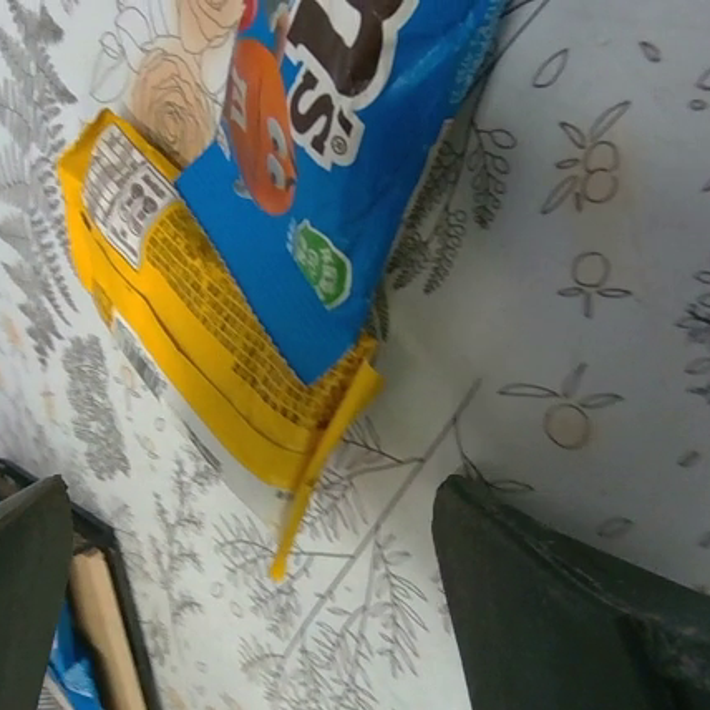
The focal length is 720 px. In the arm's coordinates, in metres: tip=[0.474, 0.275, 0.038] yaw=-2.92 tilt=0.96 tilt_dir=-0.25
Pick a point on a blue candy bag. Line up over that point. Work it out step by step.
Blue candy bag: at (355, 70)
Where the gripper would land: (287, 479)
Gap right in the image ~ 0.016 m
Gap up in the image ~ 0.080 m
Image right, in the arm's axes = (cos(yaw), sin(yaw)) = (cos(-2.92), sin(-2.92)) = (-0.976, -0.220)
Image up, in the arm's axes = (-sin(yaw), cos(yaw)) = (0.220, -0.976)
Move = gap right * image right + gap up * image up = 0.016 * (-0.976, -0.220) + 0.080 * (0.220, -0.976) = (0.002, -0.082) m
Target = tip + move = (0.474, 0.275) + (0.002, -0.082) = (0.476, 0.193) m
Distance to move = sqrt(0.002**2 + (-0.082)**2) = 0.082 m
Lined up to begin with (within 0.02 m)? 0.082 >= 0.02, so no
